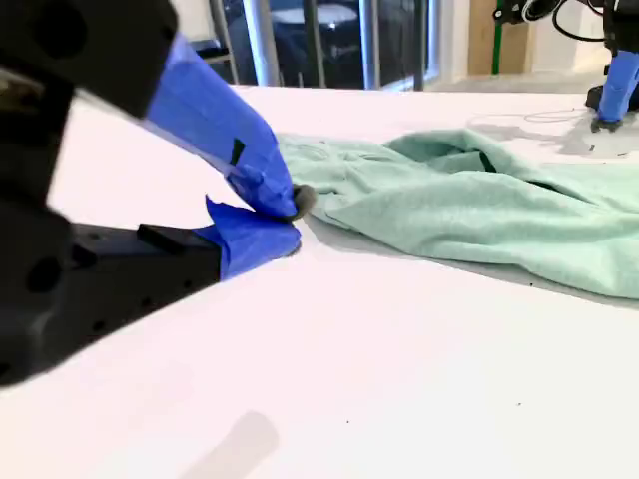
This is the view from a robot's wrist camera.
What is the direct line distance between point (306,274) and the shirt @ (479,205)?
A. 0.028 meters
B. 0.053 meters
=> B.
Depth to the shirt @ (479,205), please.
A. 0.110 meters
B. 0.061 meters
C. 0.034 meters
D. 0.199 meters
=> A.
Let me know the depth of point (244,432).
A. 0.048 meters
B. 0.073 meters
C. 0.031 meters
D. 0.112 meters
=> B.
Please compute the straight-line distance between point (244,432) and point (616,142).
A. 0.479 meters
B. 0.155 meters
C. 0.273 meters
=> B.
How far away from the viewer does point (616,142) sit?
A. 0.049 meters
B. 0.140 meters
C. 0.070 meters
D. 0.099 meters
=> B.
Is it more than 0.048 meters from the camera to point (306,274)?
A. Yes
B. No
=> A.
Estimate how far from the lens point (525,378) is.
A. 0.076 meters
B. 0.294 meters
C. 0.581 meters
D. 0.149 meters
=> A.
